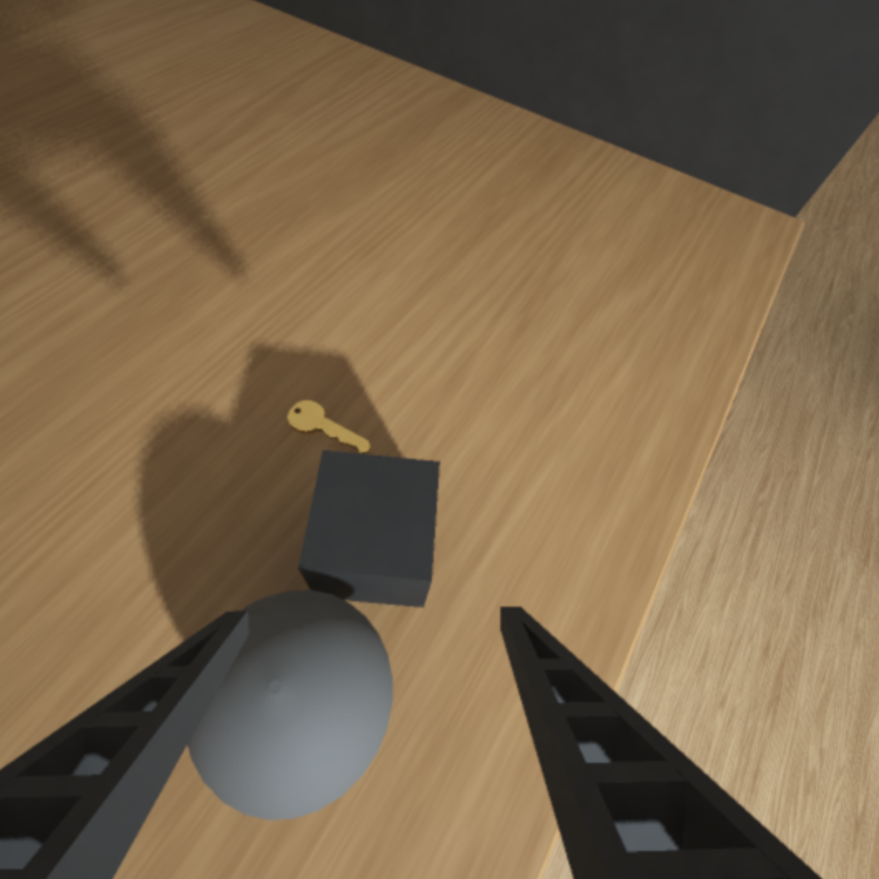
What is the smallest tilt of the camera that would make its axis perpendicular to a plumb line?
60 degrees
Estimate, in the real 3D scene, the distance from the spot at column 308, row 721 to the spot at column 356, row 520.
2.9 in
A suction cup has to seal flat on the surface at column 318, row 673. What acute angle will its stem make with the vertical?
23 degrees
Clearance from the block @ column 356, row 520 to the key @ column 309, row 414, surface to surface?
1.0 in
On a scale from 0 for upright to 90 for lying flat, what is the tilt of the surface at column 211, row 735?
52 degrees
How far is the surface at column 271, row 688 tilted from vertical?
87 degrees
